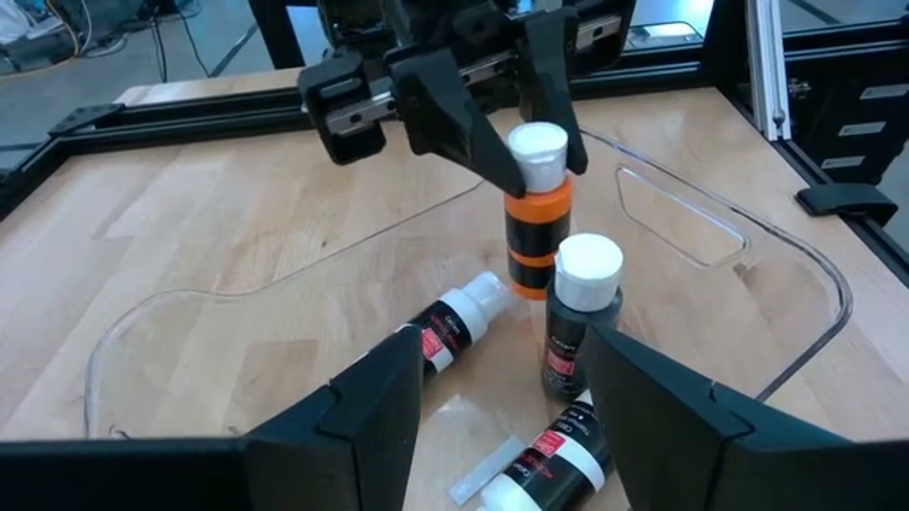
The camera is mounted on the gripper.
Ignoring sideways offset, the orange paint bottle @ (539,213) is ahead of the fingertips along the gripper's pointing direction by 9.0 cm.
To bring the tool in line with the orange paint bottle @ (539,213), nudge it right.
